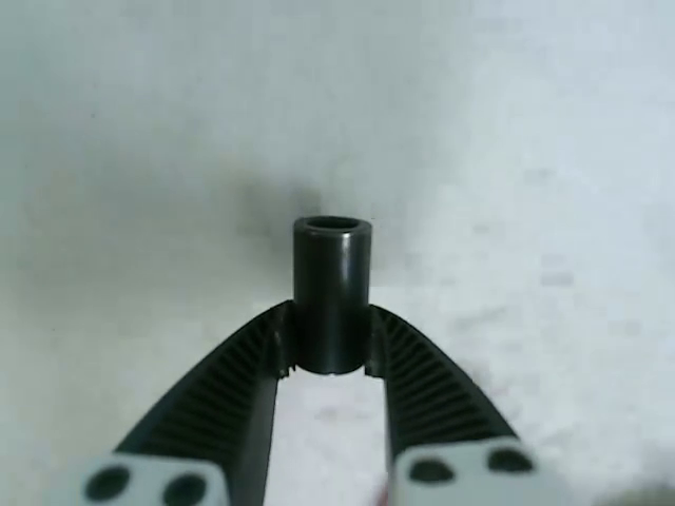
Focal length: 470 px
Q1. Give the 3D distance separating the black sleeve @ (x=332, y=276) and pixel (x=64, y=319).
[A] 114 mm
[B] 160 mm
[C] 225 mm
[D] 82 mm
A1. [D]

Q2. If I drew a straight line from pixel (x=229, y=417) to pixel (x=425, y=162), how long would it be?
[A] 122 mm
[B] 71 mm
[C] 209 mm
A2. [B]

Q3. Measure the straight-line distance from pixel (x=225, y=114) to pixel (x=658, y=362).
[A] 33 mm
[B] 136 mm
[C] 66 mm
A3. [B]

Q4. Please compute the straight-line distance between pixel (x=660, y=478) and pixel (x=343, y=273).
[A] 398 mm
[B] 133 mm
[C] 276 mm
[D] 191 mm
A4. [B]

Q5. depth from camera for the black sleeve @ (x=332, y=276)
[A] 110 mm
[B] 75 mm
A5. [A]

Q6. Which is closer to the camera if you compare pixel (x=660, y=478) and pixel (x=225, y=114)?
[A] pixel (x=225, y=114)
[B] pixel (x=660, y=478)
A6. [A]

